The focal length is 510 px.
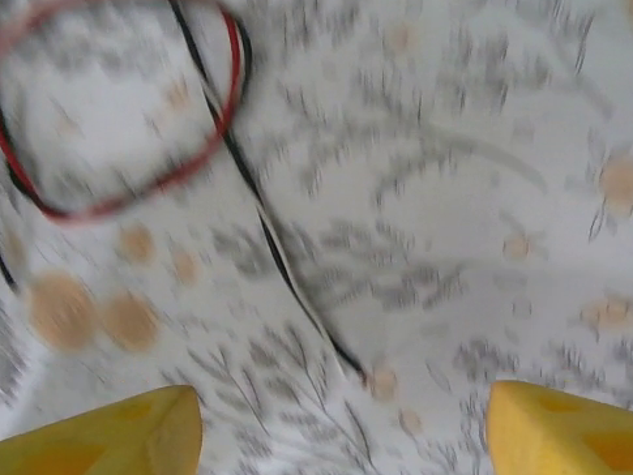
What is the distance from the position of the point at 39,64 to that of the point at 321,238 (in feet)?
0.524

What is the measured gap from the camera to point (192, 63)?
0.215 m

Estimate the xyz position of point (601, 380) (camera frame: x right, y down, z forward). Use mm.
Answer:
(102, 51, 180)

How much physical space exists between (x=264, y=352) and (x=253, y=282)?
0.101ft

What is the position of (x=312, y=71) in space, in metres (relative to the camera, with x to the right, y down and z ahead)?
(-0.002, -0.066, 0.199)

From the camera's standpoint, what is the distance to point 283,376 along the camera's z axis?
221 mm

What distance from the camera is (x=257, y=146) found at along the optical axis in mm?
211

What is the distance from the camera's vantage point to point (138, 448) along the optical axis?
7.1 centimetres

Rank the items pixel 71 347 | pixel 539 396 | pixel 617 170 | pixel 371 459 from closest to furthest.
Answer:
pixel 539 396 → pixel 617 170 → pixel 371 459 → pixel 71 347

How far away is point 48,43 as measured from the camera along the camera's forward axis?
23.7 centimetres

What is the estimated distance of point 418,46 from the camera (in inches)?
7.27

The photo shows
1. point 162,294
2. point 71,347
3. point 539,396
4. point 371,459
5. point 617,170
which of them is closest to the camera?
point 539,396

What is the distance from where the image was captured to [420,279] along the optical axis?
0.644 feet

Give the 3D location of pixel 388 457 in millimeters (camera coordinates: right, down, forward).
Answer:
(29, 90, 211)

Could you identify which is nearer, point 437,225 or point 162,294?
point 437,225

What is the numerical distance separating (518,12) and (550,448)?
154 millimetres

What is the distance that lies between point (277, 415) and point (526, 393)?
0.159 meters

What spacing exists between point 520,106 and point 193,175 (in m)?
0.135

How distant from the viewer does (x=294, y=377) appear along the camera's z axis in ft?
0.721

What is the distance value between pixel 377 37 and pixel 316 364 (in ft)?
0.438

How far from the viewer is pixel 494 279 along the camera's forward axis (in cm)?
18.7

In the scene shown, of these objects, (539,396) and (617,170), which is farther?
(617,170)

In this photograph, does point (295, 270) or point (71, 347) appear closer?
point (295, 270)
